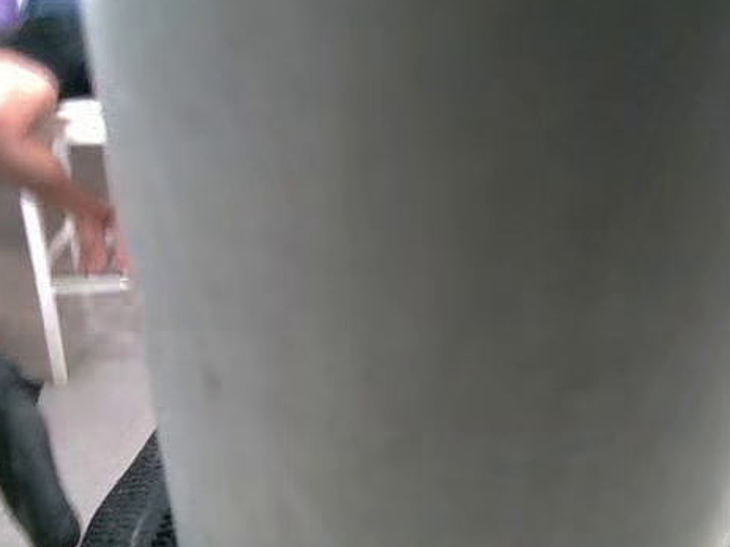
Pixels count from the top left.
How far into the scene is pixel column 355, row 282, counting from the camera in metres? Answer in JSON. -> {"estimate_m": 0.042}
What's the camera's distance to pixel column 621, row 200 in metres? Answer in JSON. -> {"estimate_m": 0.041}
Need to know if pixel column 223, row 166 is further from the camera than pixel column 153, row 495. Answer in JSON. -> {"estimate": false}
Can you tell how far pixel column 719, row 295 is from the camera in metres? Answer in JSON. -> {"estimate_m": 0.046}
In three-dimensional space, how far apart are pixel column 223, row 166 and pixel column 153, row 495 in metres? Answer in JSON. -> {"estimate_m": 0.044}
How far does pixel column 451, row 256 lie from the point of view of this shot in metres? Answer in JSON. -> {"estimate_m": 0.041}
